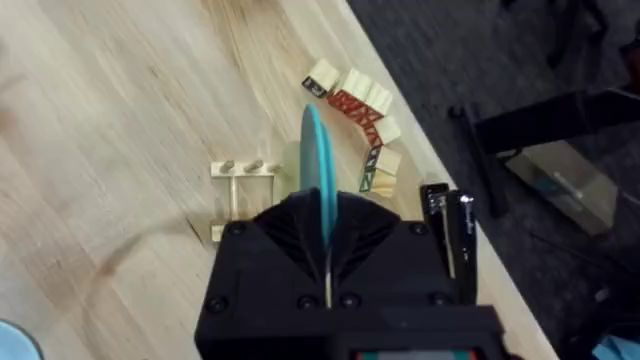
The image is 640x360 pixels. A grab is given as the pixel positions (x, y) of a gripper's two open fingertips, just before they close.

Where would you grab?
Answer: [[351, 132], [395, 99]]

